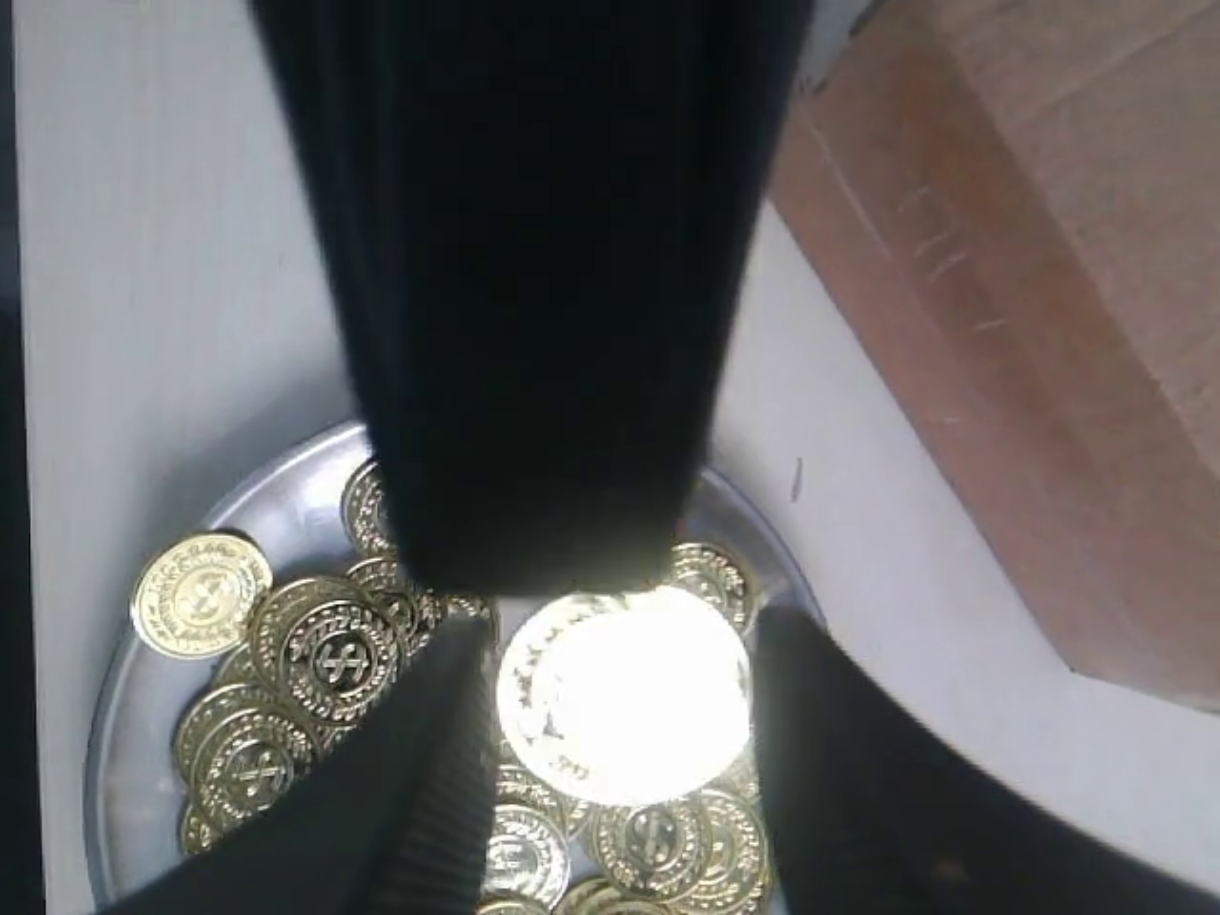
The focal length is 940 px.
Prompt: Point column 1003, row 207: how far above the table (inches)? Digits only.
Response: 3.8

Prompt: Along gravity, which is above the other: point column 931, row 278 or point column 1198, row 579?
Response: point column 1198, row 579

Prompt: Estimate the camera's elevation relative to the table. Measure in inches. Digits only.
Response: 11.1

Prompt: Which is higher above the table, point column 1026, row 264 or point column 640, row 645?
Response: point column 640, row 645

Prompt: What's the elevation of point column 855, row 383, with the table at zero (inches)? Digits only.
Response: 0.0

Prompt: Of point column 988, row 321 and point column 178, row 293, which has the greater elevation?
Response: point column 988, row 321

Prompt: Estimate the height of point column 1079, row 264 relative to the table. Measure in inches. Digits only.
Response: 4.2

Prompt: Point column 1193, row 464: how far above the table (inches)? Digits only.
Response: 4.1

